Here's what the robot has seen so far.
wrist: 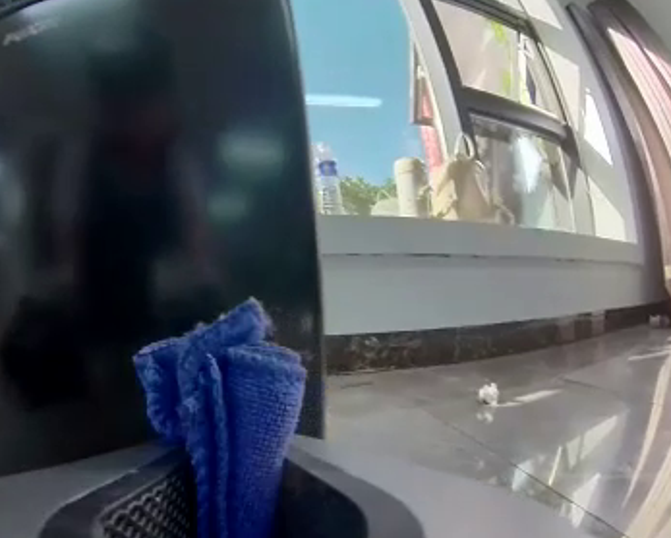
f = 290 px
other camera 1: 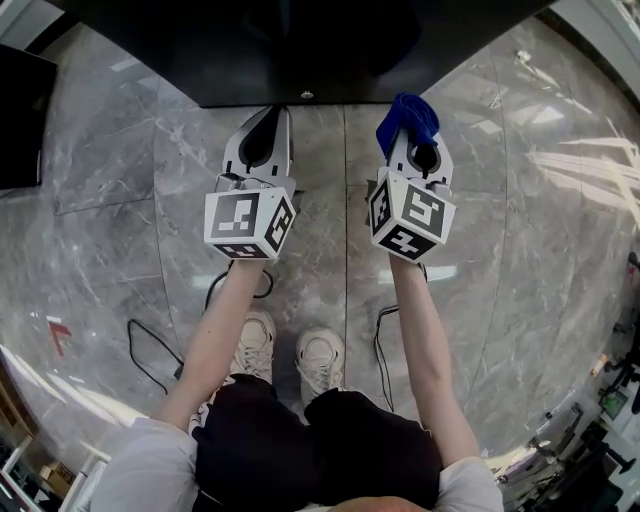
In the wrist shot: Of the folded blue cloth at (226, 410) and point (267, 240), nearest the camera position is the folded blue cloth at (226, 410).
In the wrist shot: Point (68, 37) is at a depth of twelve centimetres.
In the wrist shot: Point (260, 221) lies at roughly seventeen centimetres from the camera.
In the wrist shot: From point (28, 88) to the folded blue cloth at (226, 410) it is twenty-five centimetres.
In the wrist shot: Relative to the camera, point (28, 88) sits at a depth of eleven centimetres.
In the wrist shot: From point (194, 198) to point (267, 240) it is five centimetres.
